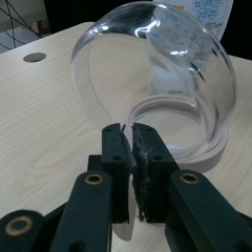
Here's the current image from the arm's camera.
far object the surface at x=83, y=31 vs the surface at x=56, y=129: The surface at x=83, y=31
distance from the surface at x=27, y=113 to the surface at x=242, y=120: 0.30 meters
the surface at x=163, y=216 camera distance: 0.08 meters
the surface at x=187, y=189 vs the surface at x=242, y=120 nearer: The surface at x=187, y=189
